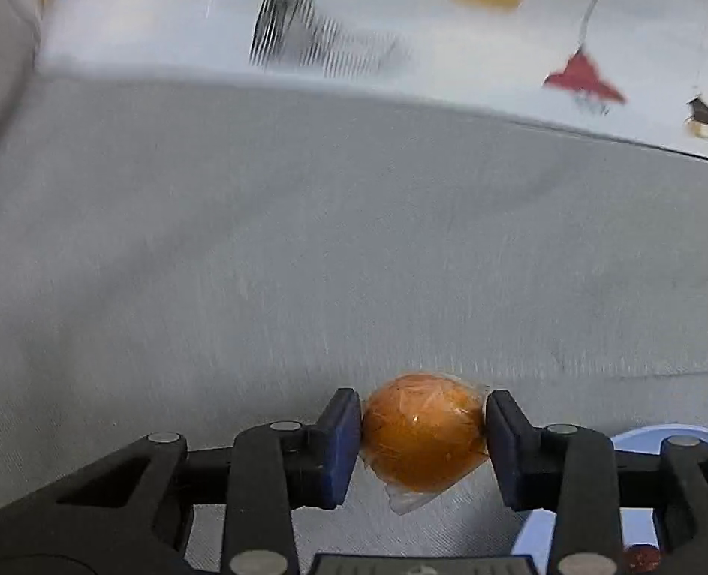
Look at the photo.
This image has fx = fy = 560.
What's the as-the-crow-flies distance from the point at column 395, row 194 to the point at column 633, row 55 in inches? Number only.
12.0
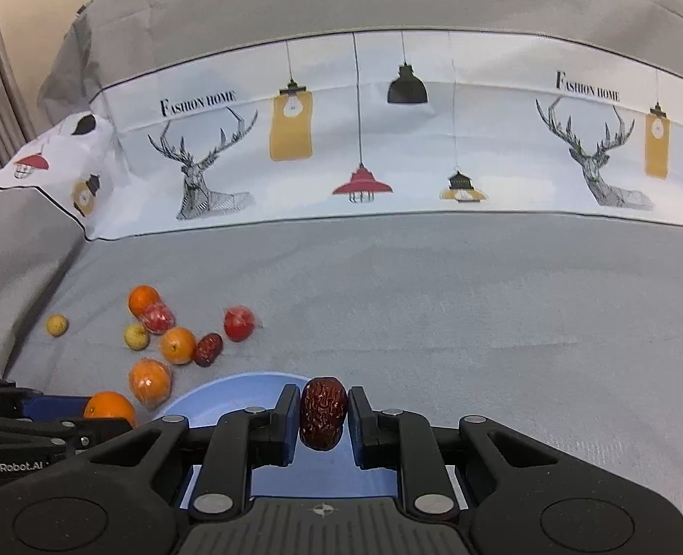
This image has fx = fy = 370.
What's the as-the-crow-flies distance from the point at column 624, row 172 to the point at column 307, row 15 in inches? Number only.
21.9
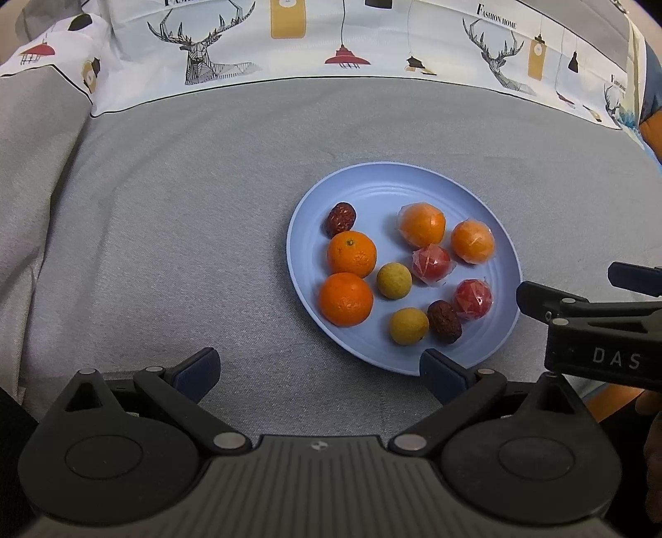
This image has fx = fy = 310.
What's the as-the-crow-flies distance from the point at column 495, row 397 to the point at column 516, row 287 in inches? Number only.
7.6
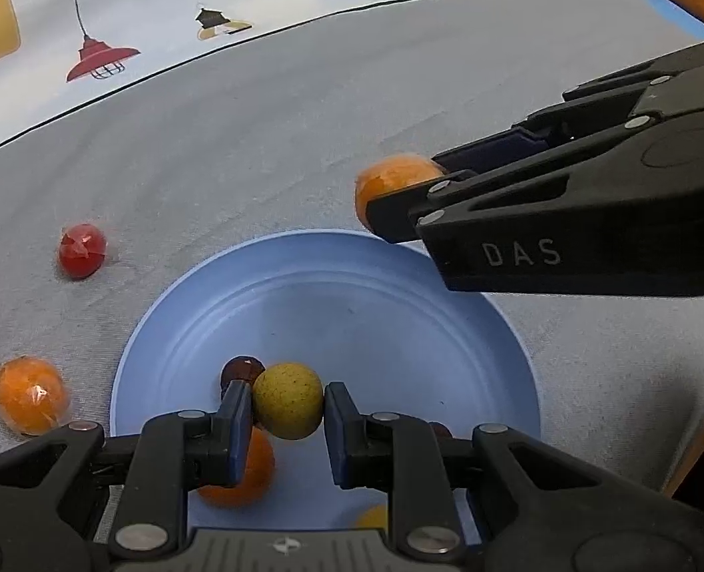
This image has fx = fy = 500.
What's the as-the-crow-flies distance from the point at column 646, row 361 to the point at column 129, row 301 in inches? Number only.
12.8
